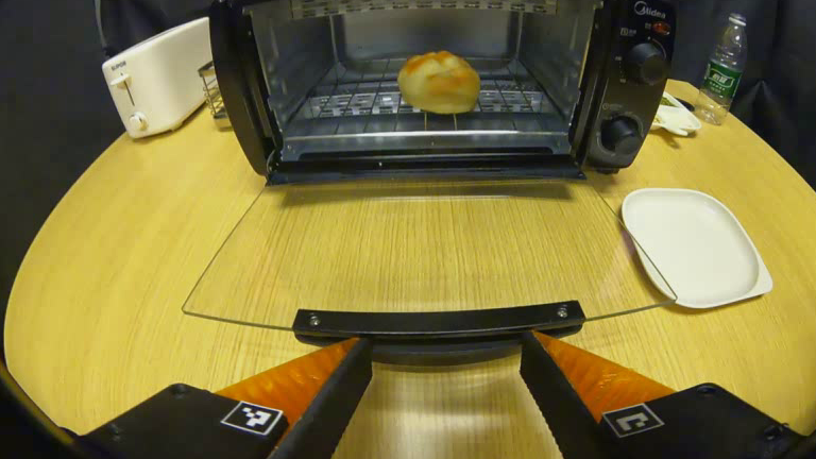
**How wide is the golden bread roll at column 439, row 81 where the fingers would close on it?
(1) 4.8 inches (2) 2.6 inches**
2

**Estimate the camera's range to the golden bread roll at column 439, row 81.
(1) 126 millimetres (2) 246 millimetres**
2

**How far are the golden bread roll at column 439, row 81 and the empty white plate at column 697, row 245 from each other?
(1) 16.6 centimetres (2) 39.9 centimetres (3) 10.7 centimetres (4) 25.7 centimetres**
4

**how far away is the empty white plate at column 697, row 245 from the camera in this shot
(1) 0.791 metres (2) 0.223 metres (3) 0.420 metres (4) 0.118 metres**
2

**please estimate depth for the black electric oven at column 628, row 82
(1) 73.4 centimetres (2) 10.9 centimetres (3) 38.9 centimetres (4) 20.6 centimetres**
4

